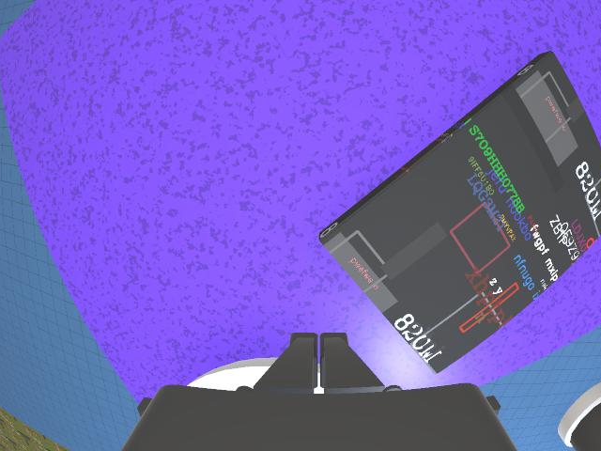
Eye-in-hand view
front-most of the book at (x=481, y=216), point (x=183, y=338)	The book at (x=481, y=216).
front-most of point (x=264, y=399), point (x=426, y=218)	Point (x=264, y=399).
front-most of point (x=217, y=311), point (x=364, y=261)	Point (x=364, y=261).
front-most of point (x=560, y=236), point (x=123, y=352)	Point (x=560, y=236).
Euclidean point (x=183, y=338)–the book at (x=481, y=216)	8.8in.
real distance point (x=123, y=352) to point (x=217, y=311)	4.2in.
